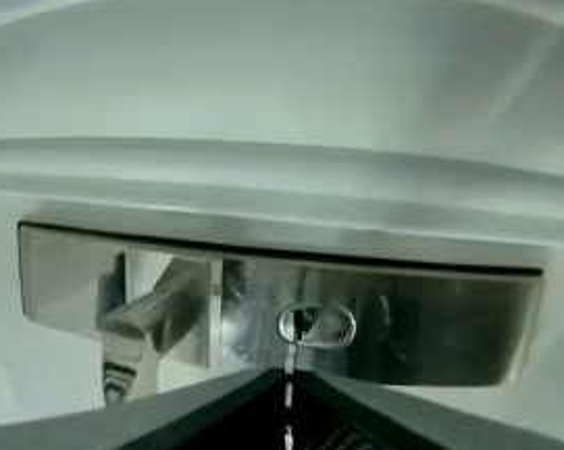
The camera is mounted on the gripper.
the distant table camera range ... Not in frame
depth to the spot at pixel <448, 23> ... 9.3 cm
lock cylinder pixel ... <321, 328>
